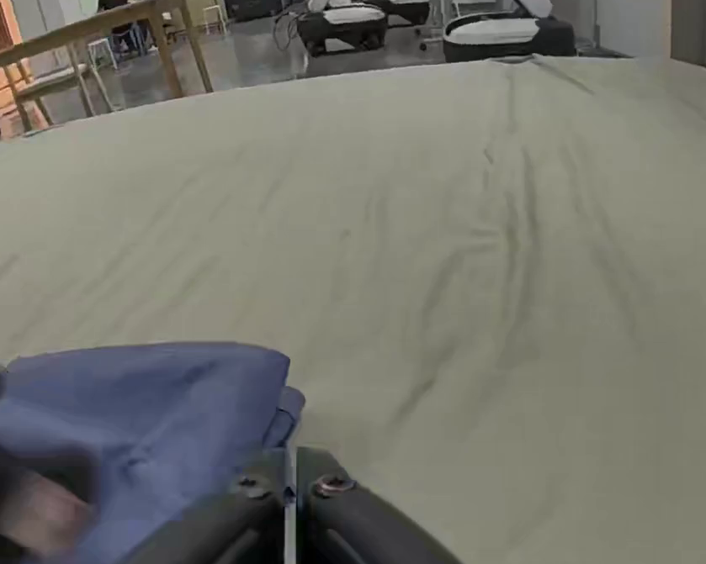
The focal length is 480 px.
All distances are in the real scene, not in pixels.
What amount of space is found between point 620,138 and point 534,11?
210.8 cm

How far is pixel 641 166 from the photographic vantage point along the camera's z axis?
505 mm

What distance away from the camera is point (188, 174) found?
63.2 cm

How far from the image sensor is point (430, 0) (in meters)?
4.213

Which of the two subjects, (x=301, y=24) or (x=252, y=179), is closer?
(x=252, y=179)

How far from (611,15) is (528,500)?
3.373 m

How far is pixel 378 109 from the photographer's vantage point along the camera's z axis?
30.34 inches

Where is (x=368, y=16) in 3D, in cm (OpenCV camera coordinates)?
(17.3, -207.1, 336.8)

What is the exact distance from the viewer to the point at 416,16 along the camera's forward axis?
4.264 m

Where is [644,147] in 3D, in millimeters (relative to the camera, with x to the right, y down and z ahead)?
(390, -169, 546)

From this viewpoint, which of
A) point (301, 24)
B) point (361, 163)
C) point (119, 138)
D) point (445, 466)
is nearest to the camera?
point (445, 466)

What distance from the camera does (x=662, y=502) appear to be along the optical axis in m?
0.205

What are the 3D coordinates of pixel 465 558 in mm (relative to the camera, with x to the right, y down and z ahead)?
(57, 132, 203)

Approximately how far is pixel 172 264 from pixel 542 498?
0.371 meters

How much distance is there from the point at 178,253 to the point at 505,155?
398mm

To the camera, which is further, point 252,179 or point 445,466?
point 252,179

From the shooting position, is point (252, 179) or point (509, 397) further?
point (252, 179)

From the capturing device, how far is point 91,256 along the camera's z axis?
1.540ft

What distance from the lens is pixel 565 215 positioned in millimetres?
436

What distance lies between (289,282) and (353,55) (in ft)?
11.784

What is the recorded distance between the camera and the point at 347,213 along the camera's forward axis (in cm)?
48.3

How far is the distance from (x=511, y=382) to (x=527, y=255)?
142 millimetres

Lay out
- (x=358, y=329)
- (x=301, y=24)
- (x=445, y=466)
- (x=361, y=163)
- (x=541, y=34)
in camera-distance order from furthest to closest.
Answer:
(x=301, y=24) → (x=541, y=34) → (x=361, y=163) → (x=358, y=329) → (x=445, y=466)
